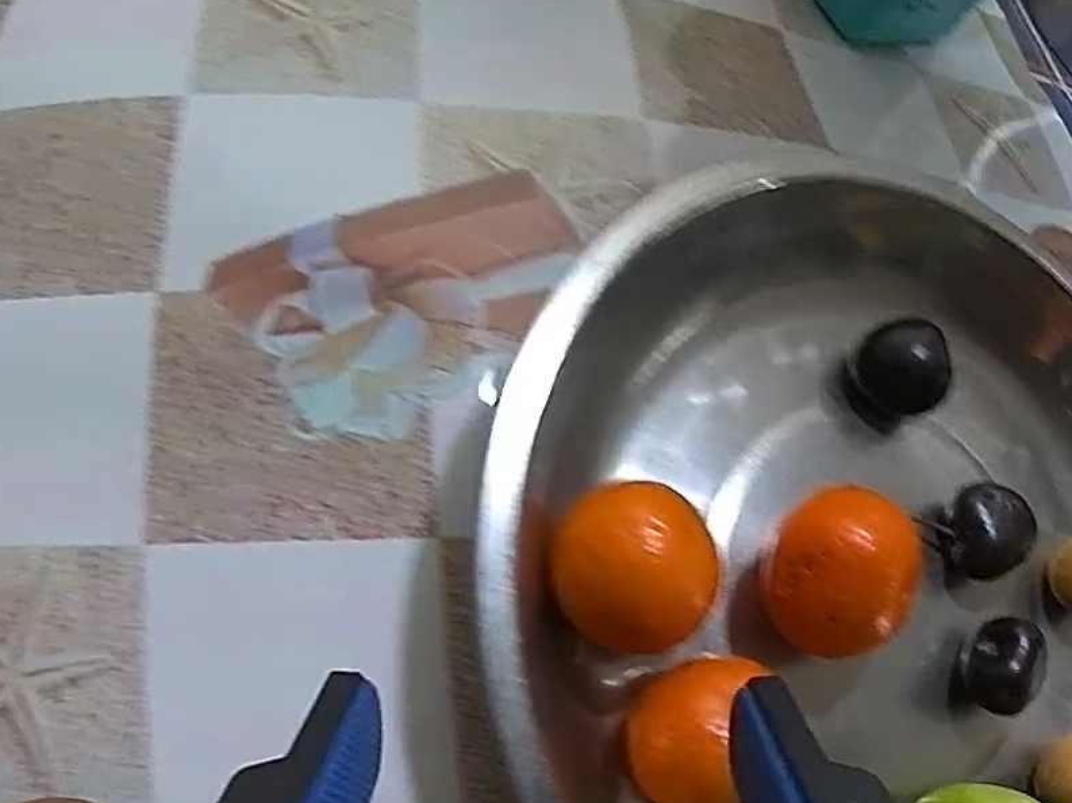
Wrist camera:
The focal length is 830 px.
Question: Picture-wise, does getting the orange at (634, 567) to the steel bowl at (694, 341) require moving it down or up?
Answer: Up

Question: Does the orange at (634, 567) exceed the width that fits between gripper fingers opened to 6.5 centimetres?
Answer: No

